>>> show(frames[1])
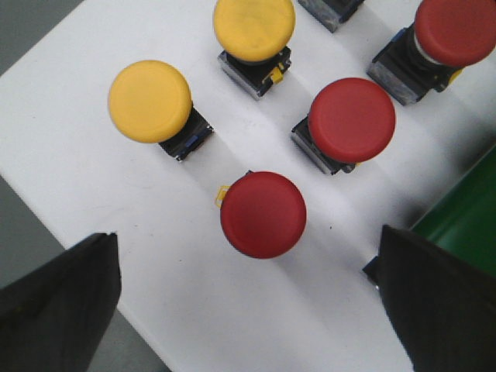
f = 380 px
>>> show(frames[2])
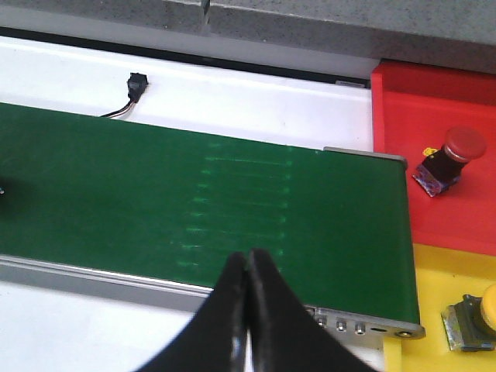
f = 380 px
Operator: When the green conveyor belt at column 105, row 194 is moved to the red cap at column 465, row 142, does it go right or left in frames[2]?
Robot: right
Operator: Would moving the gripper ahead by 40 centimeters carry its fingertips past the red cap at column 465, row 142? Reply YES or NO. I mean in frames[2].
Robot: YES
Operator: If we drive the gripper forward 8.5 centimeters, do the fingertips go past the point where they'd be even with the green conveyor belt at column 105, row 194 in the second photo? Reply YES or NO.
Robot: NO
